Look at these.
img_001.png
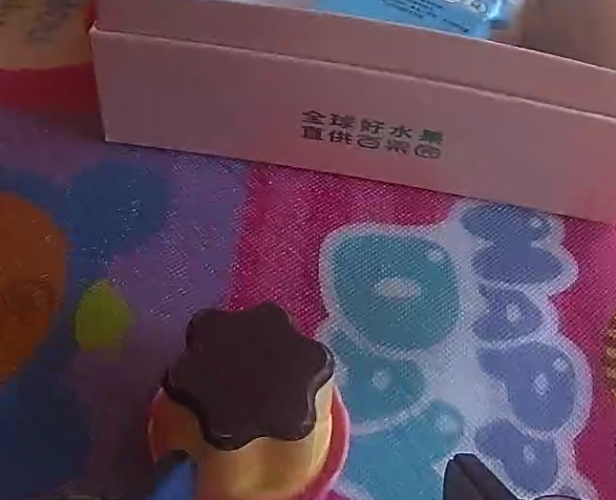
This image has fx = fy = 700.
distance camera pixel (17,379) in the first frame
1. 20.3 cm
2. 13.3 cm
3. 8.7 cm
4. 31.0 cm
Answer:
1
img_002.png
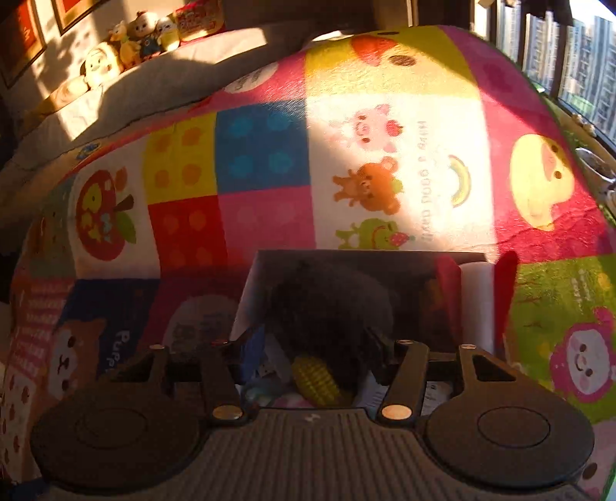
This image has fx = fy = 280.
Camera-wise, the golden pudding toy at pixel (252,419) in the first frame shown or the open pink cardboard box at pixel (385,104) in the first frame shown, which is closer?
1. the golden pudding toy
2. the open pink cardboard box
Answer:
1
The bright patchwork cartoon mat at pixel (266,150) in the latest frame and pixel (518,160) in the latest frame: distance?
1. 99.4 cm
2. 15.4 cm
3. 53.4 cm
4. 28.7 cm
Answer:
4
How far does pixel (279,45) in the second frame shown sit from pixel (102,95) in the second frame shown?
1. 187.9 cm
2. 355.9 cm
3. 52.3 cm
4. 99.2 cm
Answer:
4
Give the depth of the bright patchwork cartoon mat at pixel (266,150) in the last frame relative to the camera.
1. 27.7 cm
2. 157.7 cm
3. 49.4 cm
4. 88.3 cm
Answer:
1
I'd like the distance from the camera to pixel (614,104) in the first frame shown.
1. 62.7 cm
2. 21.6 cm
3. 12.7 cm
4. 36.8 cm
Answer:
2
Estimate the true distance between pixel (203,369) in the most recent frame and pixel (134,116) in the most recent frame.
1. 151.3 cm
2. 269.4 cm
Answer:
1
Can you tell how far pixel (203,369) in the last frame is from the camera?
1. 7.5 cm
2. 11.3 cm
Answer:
1
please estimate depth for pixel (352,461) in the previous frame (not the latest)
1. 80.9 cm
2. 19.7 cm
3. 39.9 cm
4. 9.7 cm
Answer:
2
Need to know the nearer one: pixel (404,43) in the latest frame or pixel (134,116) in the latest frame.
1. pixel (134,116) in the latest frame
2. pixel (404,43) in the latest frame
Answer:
2
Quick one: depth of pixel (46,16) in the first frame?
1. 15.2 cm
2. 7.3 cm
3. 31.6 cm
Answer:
3
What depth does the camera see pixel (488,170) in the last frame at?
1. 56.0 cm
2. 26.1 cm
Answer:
2
